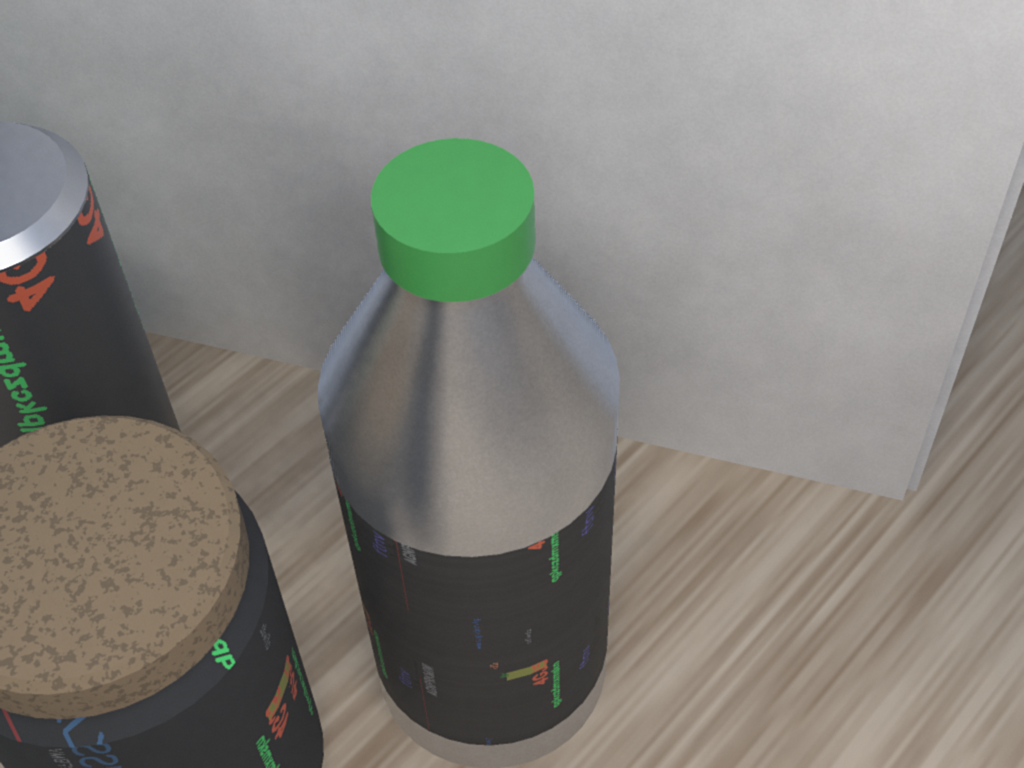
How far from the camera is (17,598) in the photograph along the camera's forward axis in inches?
11.23

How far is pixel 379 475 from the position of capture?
0.938ft

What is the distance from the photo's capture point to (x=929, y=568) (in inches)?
16.44

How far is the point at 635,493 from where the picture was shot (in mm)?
437

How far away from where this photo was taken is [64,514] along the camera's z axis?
297mm

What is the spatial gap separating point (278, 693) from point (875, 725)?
0.166 m

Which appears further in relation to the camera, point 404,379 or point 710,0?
point 710,0

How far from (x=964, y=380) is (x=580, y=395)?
8.63 inches

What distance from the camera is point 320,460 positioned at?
44.8cm

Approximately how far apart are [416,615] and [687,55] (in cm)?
14.3

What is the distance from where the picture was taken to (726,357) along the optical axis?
0.405 metres

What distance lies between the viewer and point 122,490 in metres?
0.301

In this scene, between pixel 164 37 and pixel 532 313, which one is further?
pixel 164 37

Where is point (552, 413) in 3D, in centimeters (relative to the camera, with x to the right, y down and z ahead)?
(0.8, 0.6, 28.1)

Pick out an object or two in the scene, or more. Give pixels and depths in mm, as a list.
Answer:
- bottle (475, 463): 279 mm

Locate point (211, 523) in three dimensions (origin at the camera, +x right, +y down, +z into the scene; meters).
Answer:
(-0.063, 0.029, 0.295)

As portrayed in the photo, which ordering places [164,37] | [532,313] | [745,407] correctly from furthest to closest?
[745,407] → [164,37] → [532,313]

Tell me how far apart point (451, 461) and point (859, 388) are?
0.535ft
